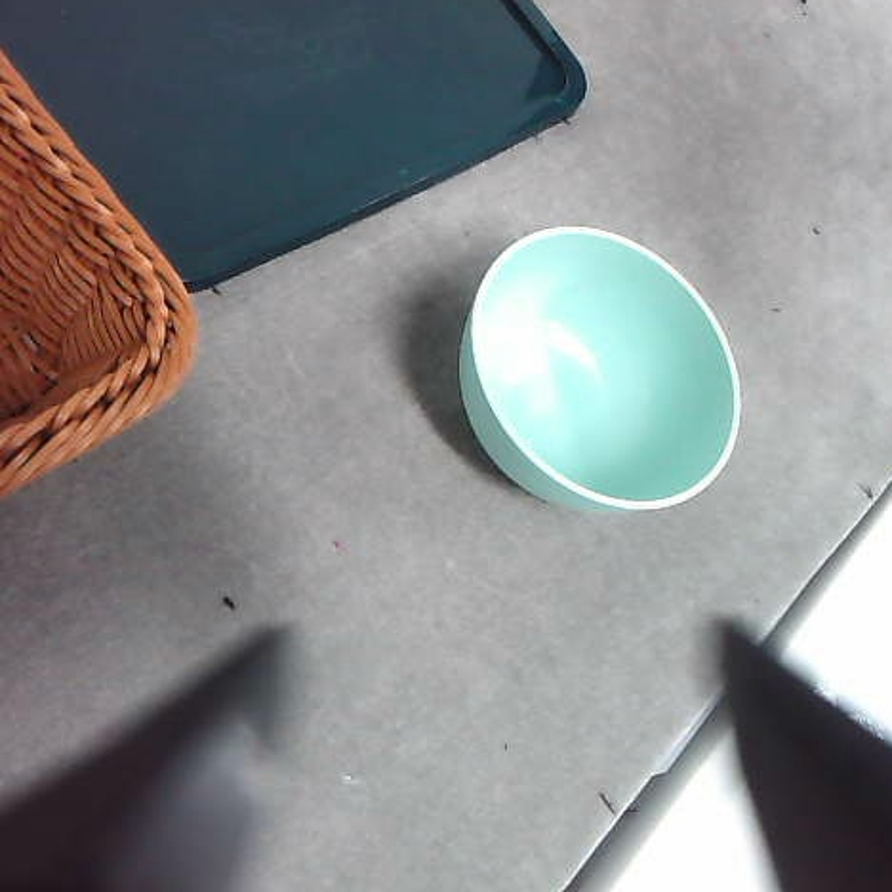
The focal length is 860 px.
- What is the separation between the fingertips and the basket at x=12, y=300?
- 0.247 meters
